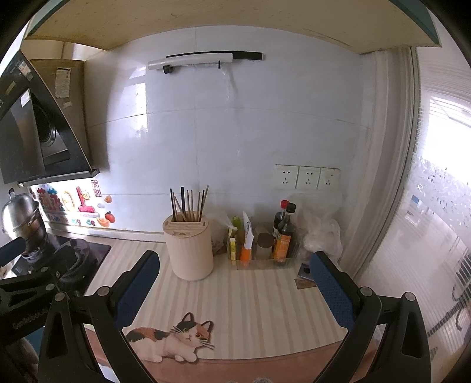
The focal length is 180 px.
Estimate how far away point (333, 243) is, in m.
0.584
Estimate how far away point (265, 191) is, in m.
0.681
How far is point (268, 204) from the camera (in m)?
0.708
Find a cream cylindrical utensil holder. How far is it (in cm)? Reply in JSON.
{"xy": [188, 239], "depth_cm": 50.8}
